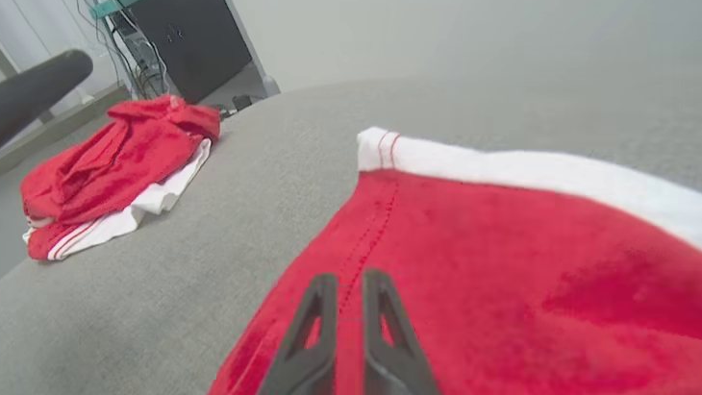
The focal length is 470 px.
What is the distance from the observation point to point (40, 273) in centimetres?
38.4

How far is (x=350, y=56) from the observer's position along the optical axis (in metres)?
0.942

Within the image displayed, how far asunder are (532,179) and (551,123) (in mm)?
173

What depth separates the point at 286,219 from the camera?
294 mm

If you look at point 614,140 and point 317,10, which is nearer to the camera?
point 614,140

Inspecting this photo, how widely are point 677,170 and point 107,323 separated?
0.311 metres

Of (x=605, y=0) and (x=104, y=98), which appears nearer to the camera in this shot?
(x=605, y=0)

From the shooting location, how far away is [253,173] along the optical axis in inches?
14.89

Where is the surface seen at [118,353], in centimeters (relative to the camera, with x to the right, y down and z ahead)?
(-12.7, 8.5, 24.8)

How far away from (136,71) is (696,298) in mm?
2274

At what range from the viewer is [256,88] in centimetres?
208.5

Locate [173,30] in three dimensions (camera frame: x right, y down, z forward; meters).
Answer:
(-0.742, -0.693, 2.012)

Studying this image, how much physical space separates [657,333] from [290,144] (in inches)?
13.03

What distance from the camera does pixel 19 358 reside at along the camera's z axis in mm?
291

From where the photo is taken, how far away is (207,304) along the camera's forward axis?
25.2 centimetres

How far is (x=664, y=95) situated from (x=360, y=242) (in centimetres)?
22.4

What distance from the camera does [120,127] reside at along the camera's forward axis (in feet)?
1.533

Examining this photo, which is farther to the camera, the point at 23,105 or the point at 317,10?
the point at 317,10

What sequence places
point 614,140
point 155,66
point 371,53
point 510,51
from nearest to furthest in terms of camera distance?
point 614,140
point 510,51
point 371,53
point 155,66

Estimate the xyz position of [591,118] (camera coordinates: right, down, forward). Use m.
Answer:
(0.136, -0.044, 0.276)

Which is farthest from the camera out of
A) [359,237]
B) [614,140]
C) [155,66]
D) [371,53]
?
[155,66]

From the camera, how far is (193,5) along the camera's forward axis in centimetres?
209.9

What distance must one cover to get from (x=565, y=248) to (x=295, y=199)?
0.218m
